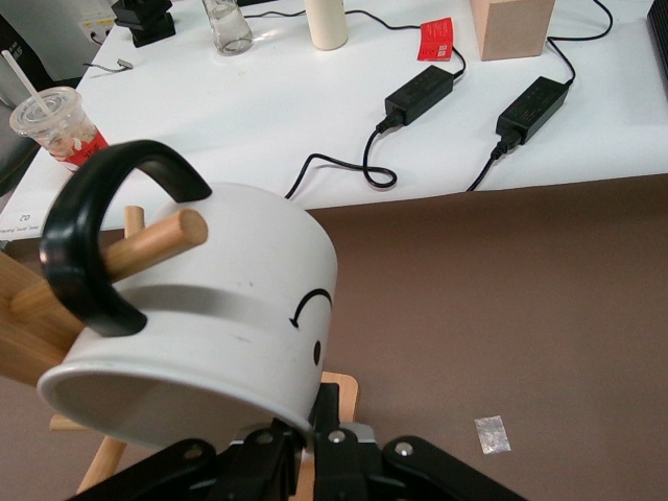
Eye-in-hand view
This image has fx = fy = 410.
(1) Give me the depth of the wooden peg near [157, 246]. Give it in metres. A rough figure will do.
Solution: 0.09 m
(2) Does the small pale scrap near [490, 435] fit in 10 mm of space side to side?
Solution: No
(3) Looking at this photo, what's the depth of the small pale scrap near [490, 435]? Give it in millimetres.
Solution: 359 mm
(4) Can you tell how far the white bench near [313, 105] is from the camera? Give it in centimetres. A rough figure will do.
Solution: 66 cm
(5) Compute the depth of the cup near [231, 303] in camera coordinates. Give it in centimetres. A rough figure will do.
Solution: 12 cm
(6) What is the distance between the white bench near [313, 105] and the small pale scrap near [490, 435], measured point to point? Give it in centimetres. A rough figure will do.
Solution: 54 cm
